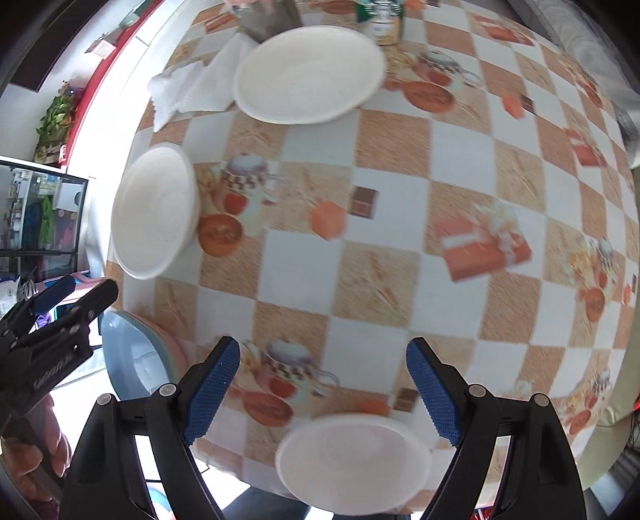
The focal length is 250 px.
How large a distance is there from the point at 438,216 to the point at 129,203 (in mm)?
344

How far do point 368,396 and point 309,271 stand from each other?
132 mm

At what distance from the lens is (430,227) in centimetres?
19.8

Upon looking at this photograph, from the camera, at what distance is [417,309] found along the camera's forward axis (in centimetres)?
20.3

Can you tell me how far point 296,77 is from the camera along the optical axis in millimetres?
205

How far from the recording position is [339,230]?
0.21 meters

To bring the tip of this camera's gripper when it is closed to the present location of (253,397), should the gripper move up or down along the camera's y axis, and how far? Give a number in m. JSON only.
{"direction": "down", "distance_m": 0.093}

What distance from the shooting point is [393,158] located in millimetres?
202

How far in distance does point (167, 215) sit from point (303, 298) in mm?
185

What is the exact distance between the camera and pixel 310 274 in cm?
22.0

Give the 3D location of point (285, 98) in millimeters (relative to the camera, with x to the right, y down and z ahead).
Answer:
(-32, -179, 203)

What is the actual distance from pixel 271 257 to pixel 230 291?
0.06 m

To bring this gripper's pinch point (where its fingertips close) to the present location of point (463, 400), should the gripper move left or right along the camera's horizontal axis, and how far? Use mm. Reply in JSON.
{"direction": "right", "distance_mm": 43}

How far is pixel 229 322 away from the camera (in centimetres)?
23.8

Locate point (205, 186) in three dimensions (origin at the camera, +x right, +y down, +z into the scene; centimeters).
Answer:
(-12.5, -9.9, 24.1)

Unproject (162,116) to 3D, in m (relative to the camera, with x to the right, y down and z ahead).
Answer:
(-0.217, -0.222, 0.241)

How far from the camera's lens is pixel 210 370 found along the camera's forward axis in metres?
0.08

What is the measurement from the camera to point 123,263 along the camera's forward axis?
0.22 m

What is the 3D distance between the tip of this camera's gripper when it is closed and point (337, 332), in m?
0.09

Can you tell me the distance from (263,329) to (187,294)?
3.89 inches

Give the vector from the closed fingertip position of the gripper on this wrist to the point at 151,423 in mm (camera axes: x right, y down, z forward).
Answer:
(-45, 3, -83)

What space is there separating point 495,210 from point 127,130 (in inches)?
20.94
